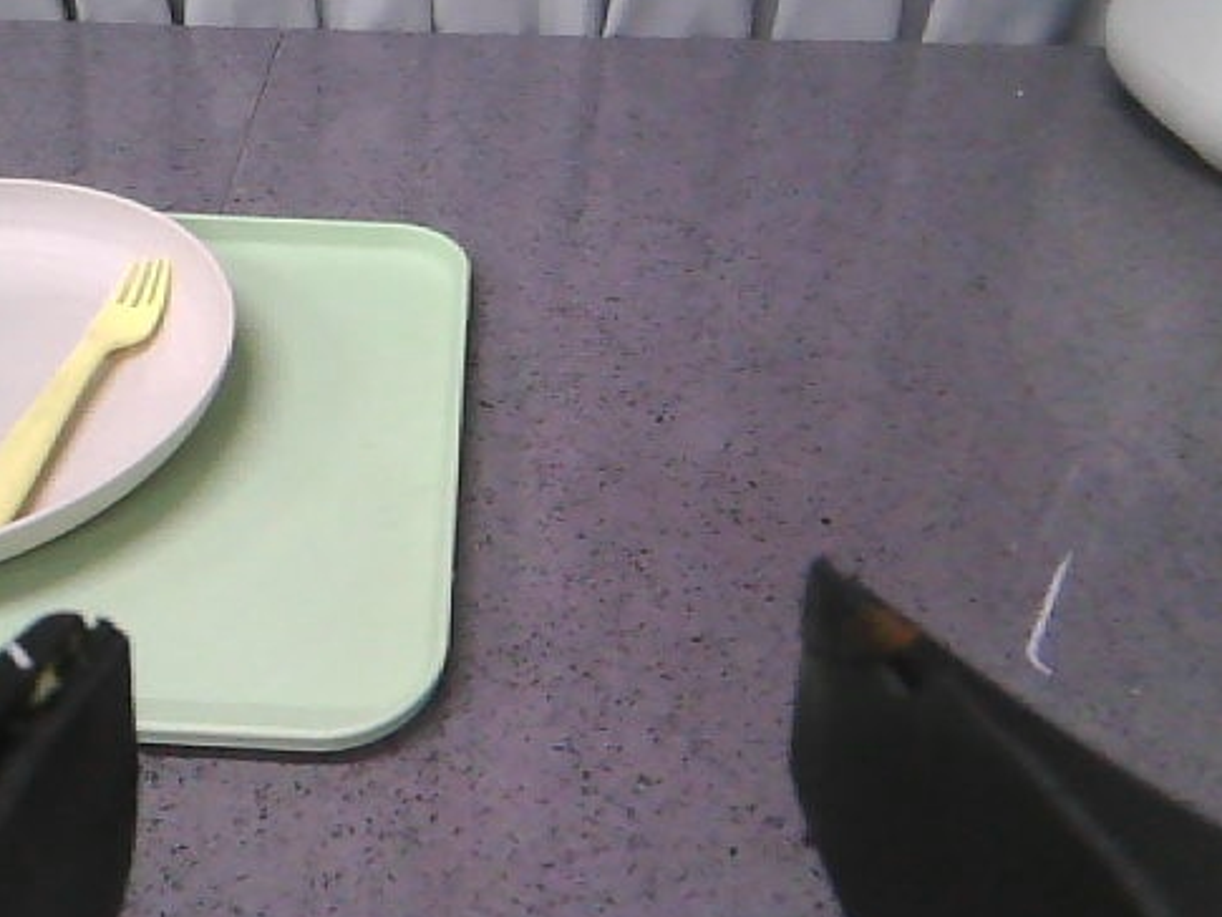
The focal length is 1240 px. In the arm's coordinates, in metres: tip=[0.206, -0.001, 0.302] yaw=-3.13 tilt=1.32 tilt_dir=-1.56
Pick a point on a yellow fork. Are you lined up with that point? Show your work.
Yellow fork: pixel (61, 409)
Spot straight below the gripper: below the picture
Error right in the picture ~ -0.137 m
Error up in the picture ~ 0.266 m
Picture right, in the arm's axes = (cos(yaw), sin(yaw)) = (cos(-3.13), sin(-3.13)) = (-1.000, -0.012)
Picture up, in the arm's axes = (-sin(yaw), cos(yaw)) = (0.012, -1.000)
Move = error right * picture right + error up * picture up = -0.137 * (-1.000, -0.012) + 0.266 * (0.012, -1.000) = (0.140, -0.264) m
Goal = tip + move = (0.206, -0.001) + (0.140, -0.264) = (0.346, -0.265) m
Length of the move = sqrt(0.140**2 + (-0.264)**2) = 0.299 m
Lined up (within 0.02 m)? 0.299 >= 0.02, so no
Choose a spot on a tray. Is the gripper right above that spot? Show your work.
Tray: pixel (313, 535)
Spot straight below the gripper: below the picture
Error right in the picture ~ -0.046 m
Error up in the picture ~ 0.217 m
Picture right, in the arm's axes = (cos(yaw), sin(yaw)) = (cos(-3.13), sin(-3.13)) = (-1.000, -0.012)
Picture up, in the arm's axes = (-sin(yaw), cos(yaw)) = (0.012, -1.000)
Move = error right * picture right + error up * picture up = -0.046 * (-1.000, -0.012) + 0.217 * (0.012, -1.000) = (0.049, -0.216) m
Goal = tip + move = (0.206, -0.001) + (0.049, -0.216) = (0.255, -0.217) m
Length of the move = sqrt(0.049**2 + (-0.216)**2) = 0.221 m
Lined up (within 0.02 m)? 0.221 >= 0.02, so no
